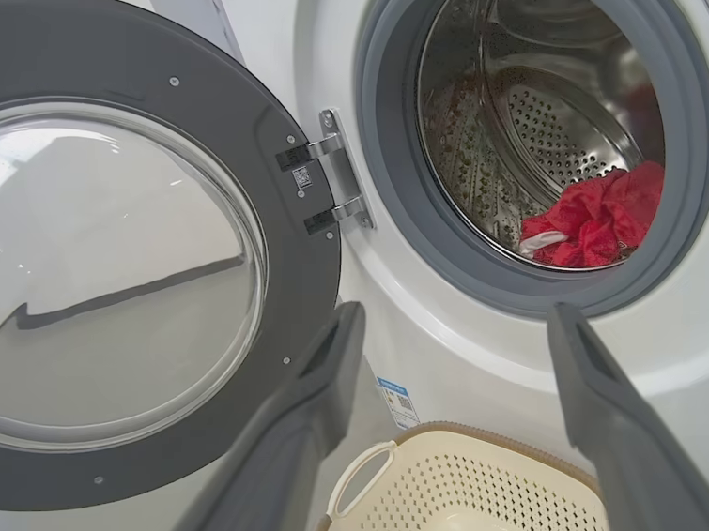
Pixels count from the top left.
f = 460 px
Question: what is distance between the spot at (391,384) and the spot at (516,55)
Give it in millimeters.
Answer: About 486 millimeters apart.

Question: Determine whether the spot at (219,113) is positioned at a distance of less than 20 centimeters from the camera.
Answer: no

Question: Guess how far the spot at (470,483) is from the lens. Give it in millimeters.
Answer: I'd say 546 millimeters.

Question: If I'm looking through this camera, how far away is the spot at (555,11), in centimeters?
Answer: 51.5 centimeters.

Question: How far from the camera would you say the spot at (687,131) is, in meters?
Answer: Roughly 0.239 meters from the viewpoint.

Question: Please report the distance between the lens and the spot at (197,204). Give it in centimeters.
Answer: About 42.1 centimeters.

